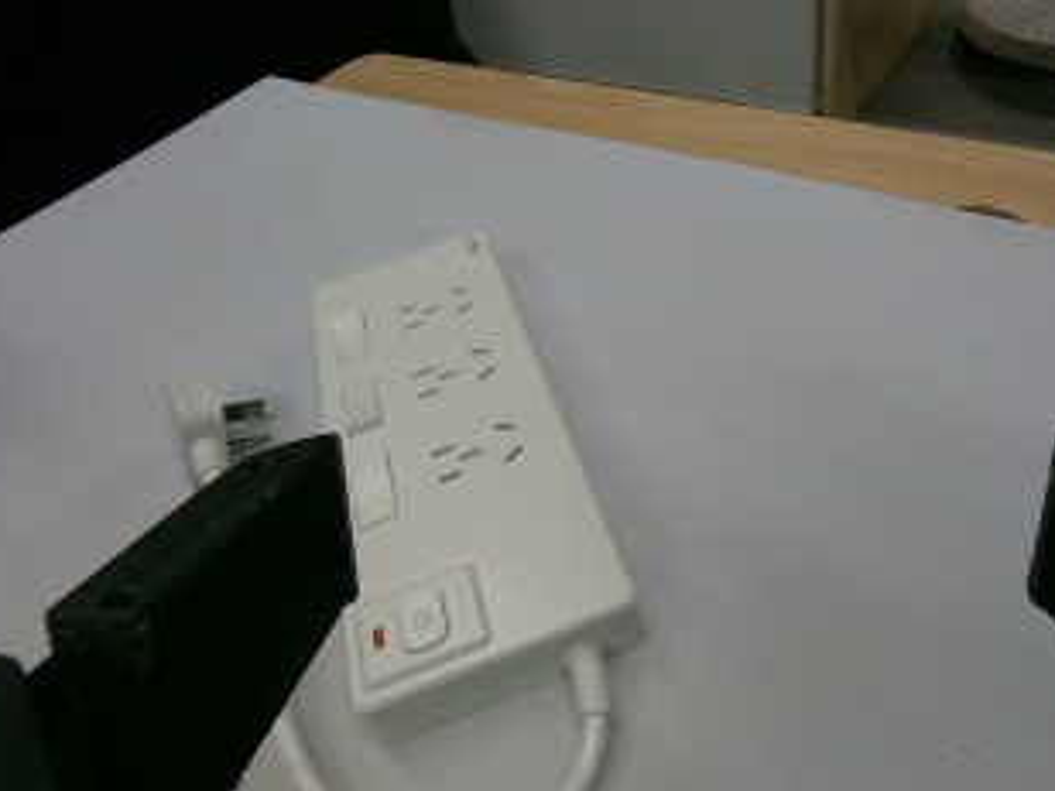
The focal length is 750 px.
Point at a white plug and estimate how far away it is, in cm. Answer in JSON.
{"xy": [217, 429], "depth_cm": 28.8}
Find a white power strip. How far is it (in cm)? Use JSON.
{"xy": [494, 576], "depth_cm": 22.6}
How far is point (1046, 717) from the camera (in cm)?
19.9
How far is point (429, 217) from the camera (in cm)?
41.5
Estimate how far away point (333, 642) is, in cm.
24.6
